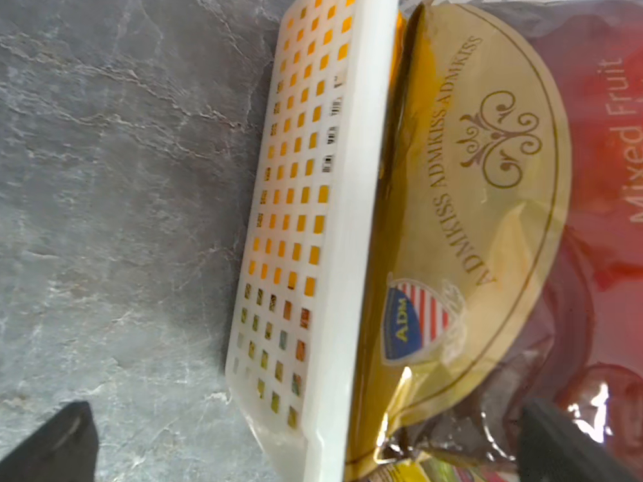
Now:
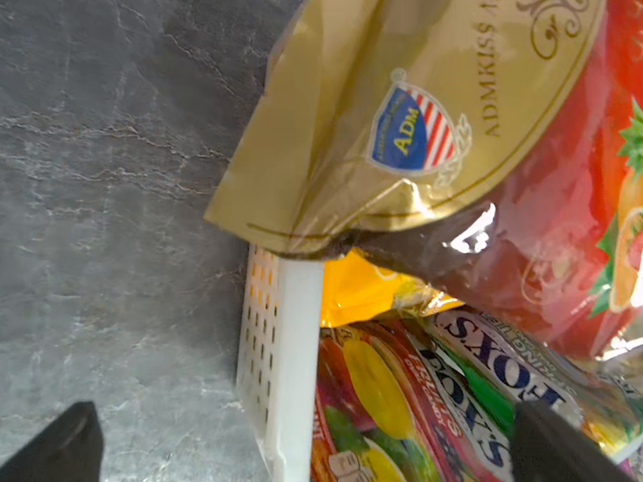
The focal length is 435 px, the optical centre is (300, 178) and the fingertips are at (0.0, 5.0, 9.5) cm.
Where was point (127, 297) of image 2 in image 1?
[112, 264]
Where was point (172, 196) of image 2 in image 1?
[170, 155]
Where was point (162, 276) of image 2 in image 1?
[152, 244]
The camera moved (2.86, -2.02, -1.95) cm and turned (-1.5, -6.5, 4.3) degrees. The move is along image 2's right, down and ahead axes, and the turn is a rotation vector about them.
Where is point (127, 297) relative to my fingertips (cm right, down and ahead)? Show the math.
In image 1: (112, 264)
Lens distortion: small
Corrected for the turn = (112, 264) rotated by (1.5, 6.5, -4.3) degrees = (175, 260)
Disparity in x = 175 − 127 = 48 px
Pixels from centre = 175 − 300 = -125 px
Depth = (focal length × move right − pixels from centre × move ahead) ÷ disparity = (435 × 2.86 − (-125) × (-1.95)) ÷ 48 = (1244.1 − 243.75) ÷ 48 = 1000.35 ÷ 48 = 20.8 cm
Right of the camera ≈ -8.3 cm
Down from the camera ≈ 5.4 cm
From the fingertips = (right, down, depth) − fingertips = (-8.3, 5.4, 20.8) − (0.0, 5.0, 9.5) = (-8.3, 0.4, 11.3) cm
If I closed now, would that point be between the fingertips? no
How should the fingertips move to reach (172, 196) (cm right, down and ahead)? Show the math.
In image 1: (170, 155)
Lens distortion: small
Corrected for the turn = (170, 155) rotated by (1.5, 6.5, -4.3) degrees = (220, 152)
Disparity in x = 220 − 172 = 48 px
Pixels from centre = 220 − 300 = -80 px
Depth = (focal length × move right − pixels from centre × move ahead) ÷ disparity = (435 × 2.86 − (-80) × (-1.95)) ÷ 48 = (1244.1 − 156) ÷ 48 = 1088.1 ÷ 48 = 22.7 cm
Right of the camera = (x − centre x) × depth ÷ focal length = (172 − 300) × 22.7 ÷ 435 = -6.7 cm
Down from the camera = (y − centre y) × depth ÷ focal length = (196 − 178) × 22.7 ÷ 435 = 0.9 cm
From the fingertips = (right, down, depth) − fingertips = (-6.7, 0.9, 22.7) − (0.0, 5.0, 9.5) = (-6.7, -4.1, 13.2) cm
If I closed now, would that point be between the fingertips? no
